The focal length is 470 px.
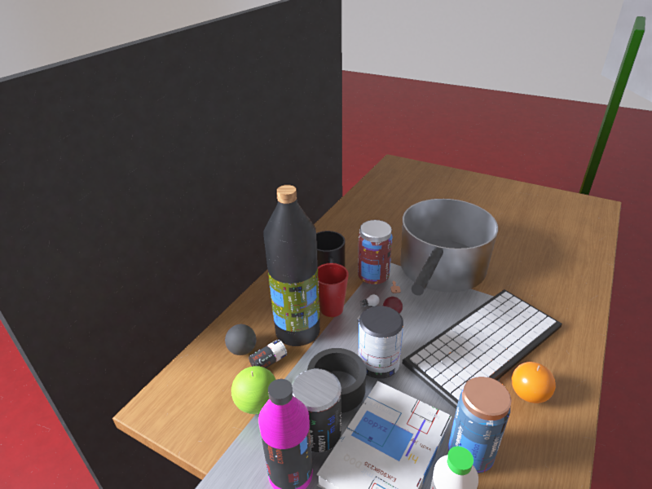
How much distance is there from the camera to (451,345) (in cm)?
86.5

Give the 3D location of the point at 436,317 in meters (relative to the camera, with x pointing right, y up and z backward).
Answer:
(0.221, -0.146, -0.947)

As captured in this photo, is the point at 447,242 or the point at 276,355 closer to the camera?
the point at 276,355

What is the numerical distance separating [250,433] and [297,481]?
128 millimetres

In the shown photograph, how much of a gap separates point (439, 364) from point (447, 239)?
407 millimetres

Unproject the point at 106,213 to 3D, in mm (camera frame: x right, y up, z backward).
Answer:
(-401, 56, -866)

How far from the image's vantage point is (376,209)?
129.1 centimetres

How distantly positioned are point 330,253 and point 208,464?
0.456 m

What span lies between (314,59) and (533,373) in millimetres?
1009

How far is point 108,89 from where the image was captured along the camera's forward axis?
2.634 feet

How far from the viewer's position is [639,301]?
88.53 inches

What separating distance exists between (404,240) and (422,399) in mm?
354

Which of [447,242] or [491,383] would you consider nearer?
[491,383]

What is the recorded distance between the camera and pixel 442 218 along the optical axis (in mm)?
1126

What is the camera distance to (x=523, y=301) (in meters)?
0.958

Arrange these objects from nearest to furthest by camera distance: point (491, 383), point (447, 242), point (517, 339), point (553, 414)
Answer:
point (491, 383) < point (553, 414) < point (517, 339) < point (447, 242)

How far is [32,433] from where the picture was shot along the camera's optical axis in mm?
1748

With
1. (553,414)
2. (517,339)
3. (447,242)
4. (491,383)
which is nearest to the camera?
(491,383)

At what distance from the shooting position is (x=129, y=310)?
98.2cm

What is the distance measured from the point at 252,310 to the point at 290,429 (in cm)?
41.4

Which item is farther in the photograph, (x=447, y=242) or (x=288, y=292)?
(x=447, y=242)

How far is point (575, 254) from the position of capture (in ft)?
3.625

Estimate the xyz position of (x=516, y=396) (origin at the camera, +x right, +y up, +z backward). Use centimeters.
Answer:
(31.8, -25.4, -79.3)
